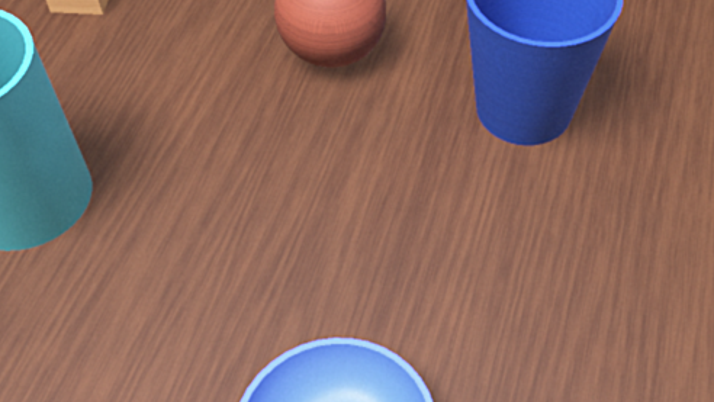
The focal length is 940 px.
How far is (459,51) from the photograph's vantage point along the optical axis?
62.2 centimetres

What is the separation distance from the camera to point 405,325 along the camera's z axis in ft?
1.661

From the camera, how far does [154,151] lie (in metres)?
0.580

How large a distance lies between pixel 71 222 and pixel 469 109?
0.809 feet

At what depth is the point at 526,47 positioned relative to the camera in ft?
1.602

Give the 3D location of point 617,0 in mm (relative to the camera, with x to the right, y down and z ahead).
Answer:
(144, -111, 502)

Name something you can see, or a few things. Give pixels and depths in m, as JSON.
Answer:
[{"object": "ball", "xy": [330, 10], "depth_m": 0.561}, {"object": "cup", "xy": [542, 9], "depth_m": 0.566}]

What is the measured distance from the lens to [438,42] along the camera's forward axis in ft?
2.058

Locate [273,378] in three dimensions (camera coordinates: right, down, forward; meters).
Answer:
(-0.040, 0.087, 0.471)

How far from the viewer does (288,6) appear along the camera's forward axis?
22.48 inches

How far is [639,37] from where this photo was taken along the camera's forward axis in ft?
2.052

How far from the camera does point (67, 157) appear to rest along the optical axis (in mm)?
524
